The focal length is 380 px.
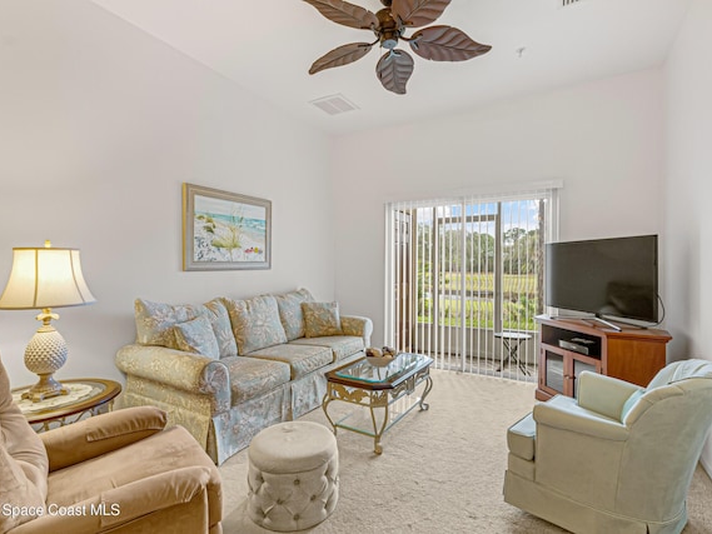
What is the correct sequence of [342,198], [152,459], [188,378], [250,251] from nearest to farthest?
[152,459] < [188,378] < [250,251] < [342,198]

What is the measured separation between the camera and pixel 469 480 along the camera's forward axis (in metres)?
2.28

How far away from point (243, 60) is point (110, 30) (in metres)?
1.01

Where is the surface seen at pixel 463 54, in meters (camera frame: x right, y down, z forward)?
(0.67, -1.33, 2.37)

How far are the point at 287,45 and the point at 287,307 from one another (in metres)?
2.44

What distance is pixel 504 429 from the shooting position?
2998mm

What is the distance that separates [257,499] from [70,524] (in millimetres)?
944

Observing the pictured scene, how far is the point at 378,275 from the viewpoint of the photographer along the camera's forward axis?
5.03 m

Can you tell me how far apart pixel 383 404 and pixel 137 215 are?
93.2 inches

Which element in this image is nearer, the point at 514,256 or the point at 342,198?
the point at 514,256

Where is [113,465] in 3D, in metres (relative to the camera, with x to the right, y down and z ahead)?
(-1.00, 0.82, 1.55)

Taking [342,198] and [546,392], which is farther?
[342,198]

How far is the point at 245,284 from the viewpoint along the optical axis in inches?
156

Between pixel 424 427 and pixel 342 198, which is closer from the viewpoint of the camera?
pixel 424 427

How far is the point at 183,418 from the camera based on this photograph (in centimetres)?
250

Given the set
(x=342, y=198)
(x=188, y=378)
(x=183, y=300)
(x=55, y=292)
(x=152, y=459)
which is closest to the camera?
(x=152, y=459)

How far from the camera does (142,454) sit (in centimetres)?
162

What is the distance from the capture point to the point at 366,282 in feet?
16.8

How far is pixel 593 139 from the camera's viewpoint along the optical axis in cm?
384

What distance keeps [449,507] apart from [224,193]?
3132 millimetres

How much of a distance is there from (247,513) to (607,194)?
4.10 m

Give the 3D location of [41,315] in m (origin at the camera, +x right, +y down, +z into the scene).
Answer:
(-1.80, 0.28, 2.15)

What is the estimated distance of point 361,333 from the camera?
13.5ft
